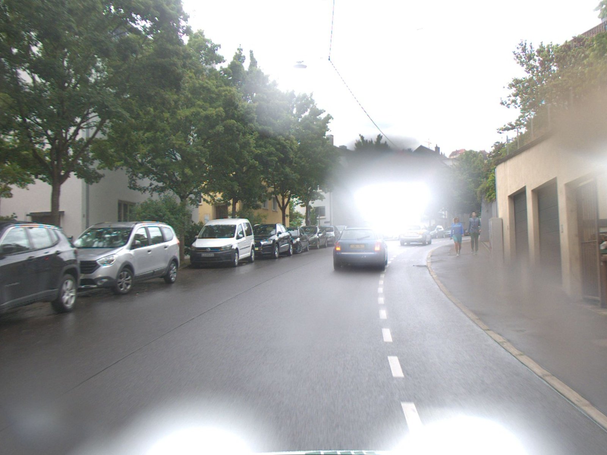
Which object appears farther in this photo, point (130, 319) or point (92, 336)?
point (130, 319)

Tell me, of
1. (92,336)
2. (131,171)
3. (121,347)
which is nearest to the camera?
(121,347)

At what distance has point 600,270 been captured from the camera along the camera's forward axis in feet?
37.0

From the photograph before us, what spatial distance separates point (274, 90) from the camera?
3441 centimetres

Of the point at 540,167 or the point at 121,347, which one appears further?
the point at 540,167

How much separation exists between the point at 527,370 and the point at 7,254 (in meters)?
7.59

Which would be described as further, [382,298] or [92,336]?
[382,298]

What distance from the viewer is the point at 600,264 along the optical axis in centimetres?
1120

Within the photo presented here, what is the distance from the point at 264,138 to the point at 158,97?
16534 millimetres

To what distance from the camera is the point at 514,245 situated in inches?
720

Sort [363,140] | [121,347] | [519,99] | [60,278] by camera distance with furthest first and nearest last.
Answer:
[363,140], [519,99], [60,278], [121,347]

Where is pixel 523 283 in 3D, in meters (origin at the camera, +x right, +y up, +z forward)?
(5.23, -1.28, 14.42)

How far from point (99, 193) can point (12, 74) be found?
1281cm

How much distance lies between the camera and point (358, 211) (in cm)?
7043

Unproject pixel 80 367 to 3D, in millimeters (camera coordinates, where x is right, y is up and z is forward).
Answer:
(-2448, -1463, 6806)

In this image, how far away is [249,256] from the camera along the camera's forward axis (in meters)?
26.2

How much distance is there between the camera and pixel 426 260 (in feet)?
79.3

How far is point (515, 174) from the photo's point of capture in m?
17.6

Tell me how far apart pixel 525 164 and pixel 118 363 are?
12.7 m

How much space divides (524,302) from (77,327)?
8.04 m

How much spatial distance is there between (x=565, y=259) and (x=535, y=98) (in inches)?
1186

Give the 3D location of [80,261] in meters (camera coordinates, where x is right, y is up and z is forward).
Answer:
(-4.25, -0.62, 11.82)

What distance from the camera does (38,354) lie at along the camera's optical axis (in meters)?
7.38
